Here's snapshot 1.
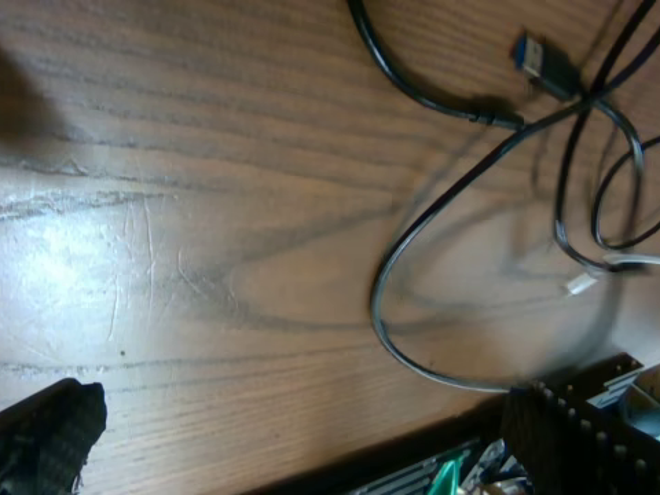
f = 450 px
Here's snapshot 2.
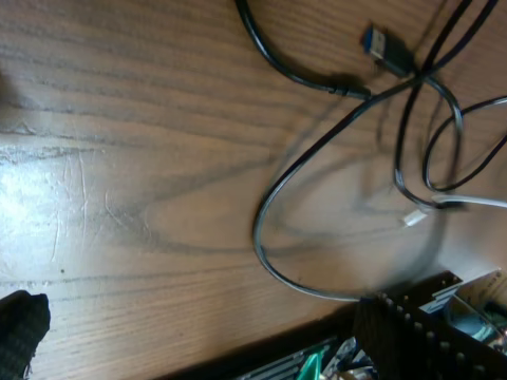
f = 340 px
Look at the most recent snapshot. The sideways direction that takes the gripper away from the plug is left.
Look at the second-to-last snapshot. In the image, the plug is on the right.
